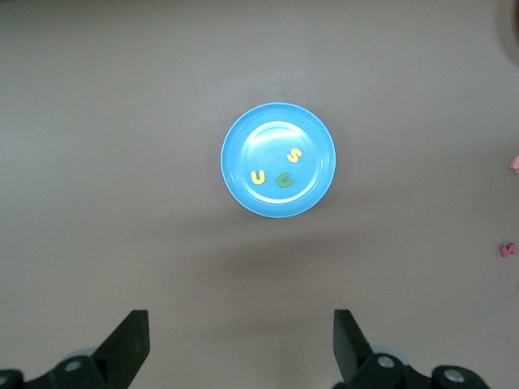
Q: What forward distance along the tool axis separates the fingertips from the blue plate, in mm? Leave out the unit.
A: 401
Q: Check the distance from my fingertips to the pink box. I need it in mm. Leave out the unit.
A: not in this picture
